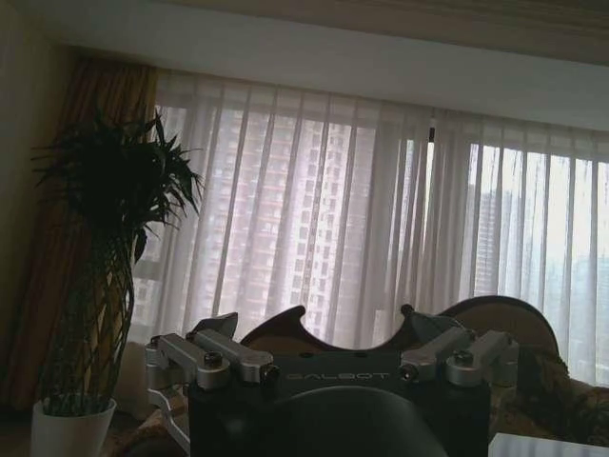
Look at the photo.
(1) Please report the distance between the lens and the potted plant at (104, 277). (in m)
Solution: Somewhere near 1.750 meters.
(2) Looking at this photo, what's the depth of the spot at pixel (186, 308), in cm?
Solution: The camera is 240.8 centimeters from the spot at pixel (186, 308).
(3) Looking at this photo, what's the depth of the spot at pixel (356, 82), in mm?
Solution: The depth is 2265 millimeters.
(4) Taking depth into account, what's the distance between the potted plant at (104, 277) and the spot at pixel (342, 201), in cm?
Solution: I'd say 148.6 centimeters.
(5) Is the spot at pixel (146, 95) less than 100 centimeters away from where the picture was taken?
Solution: No
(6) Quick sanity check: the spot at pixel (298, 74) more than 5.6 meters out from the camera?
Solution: No
